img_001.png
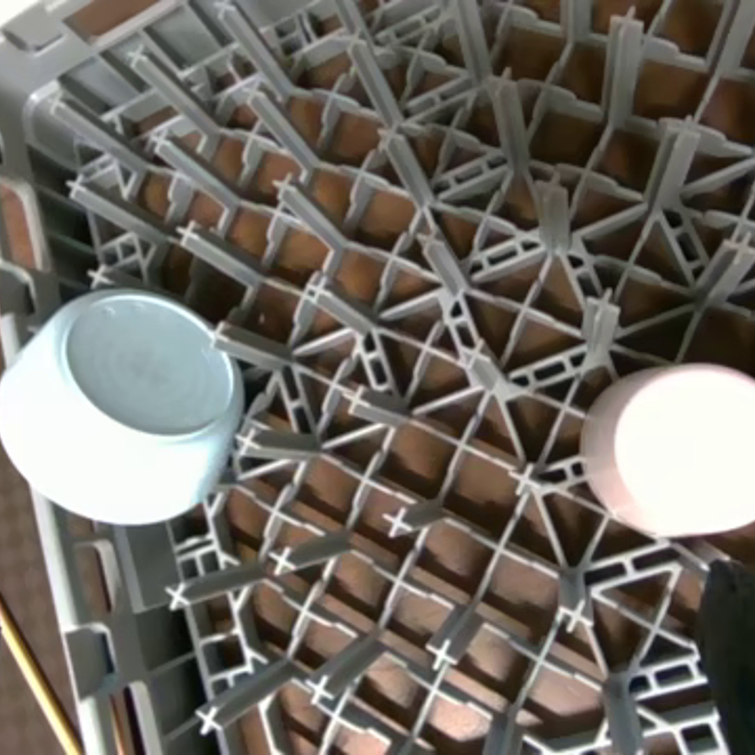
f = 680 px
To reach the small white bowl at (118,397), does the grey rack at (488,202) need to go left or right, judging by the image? Left
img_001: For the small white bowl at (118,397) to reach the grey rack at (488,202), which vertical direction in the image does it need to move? Up
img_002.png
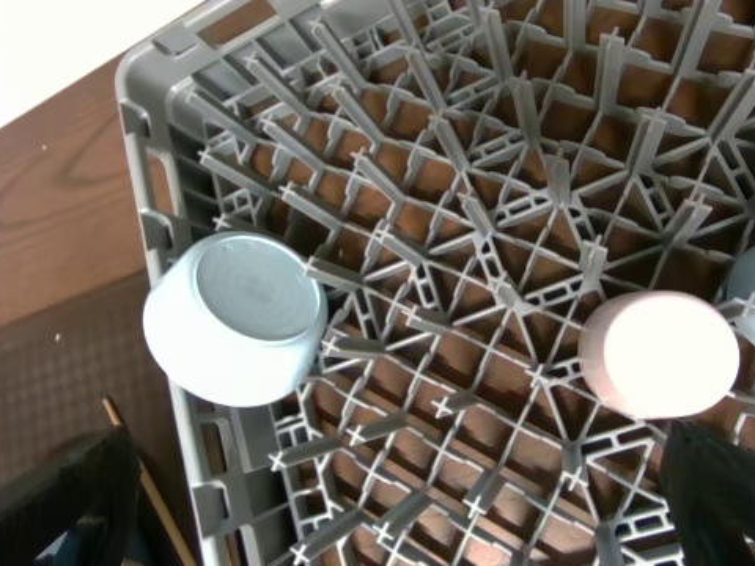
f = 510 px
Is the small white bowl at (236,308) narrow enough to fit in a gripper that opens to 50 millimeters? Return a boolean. False
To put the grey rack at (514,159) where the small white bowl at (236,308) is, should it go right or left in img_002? Left
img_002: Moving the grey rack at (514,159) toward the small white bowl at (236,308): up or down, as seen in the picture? Down
